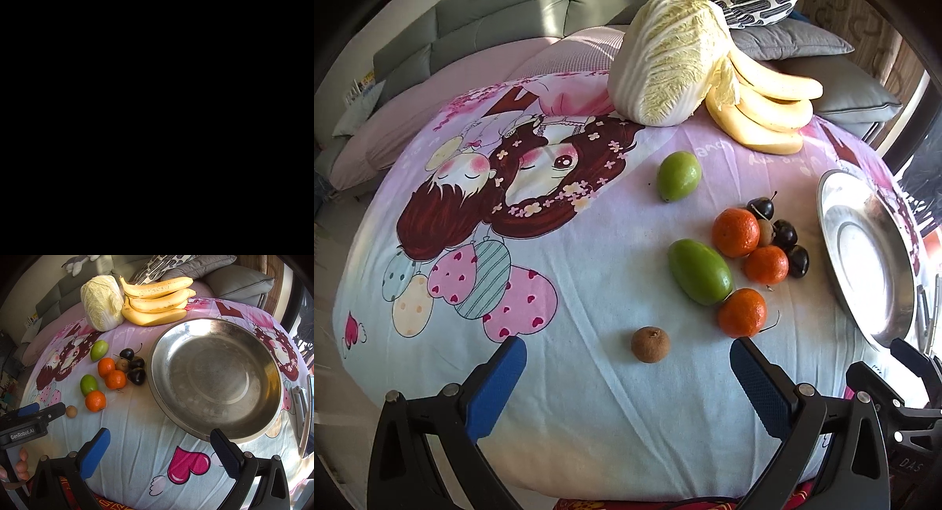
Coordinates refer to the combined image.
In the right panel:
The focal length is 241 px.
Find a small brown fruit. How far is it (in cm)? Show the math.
Pixel: (650, 344)
Edges: (630, 345), (669, 345)
Apparent span = 669 − 630 = 39 px
True span ≈ 2.6 cm
Distance = focal length × true span / apparent span = 241 × 2.6 / 39 = 16.1 cm
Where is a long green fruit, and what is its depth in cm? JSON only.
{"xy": [699, 271], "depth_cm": 16.0}
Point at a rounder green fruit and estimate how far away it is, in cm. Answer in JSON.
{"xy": [678, 176], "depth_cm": 19.3}
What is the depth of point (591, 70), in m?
0.352
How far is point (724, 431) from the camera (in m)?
0.138
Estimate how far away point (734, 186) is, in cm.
21.9
